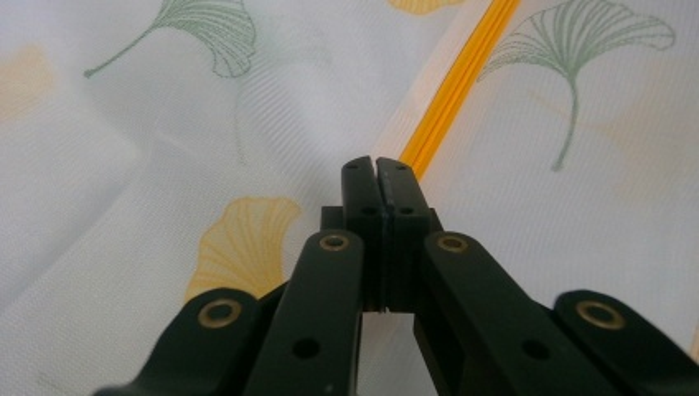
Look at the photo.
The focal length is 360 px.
* **dist the surface at (42, 190) to the surface at (114, 37):** 2.2 inches
* **range to the surface at (129, 342):** 3.7 inches
* **depth of the surface at (248, 197):** 4.3 inches
* **viewer distance to the surface at (114, 37):** 4.8 inches
